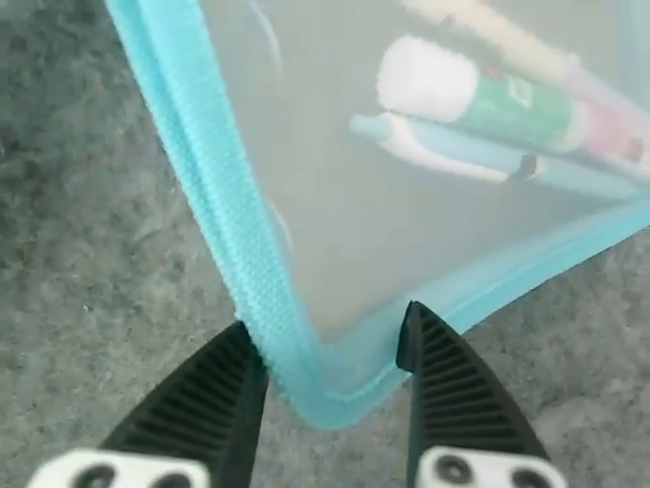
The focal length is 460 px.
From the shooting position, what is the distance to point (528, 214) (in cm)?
17.8

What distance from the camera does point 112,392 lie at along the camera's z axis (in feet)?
0.622

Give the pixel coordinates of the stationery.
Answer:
[477, 97]

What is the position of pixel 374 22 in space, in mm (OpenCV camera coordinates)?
(14, -79, 164)

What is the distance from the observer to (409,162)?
16.9 cm

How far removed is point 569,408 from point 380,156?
148 millimetres

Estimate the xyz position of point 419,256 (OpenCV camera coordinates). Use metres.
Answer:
(0.032, 0.005, 0.170)

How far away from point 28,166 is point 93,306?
0.060m

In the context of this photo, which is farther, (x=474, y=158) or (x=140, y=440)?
(x=474, y=158)

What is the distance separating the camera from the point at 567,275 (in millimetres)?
207

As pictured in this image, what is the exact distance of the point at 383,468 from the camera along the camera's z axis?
0.668 feet

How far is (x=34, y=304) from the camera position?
0.603 feet

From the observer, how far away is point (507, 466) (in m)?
0.074

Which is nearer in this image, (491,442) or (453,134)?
(491,442)

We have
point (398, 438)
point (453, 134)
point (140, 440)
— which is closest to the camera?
point (140, 440)

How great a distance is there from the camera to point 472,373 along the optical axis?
10.0cm

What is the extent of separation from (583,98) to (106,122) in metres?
0.188

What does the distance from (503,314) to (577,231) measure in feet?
0.159
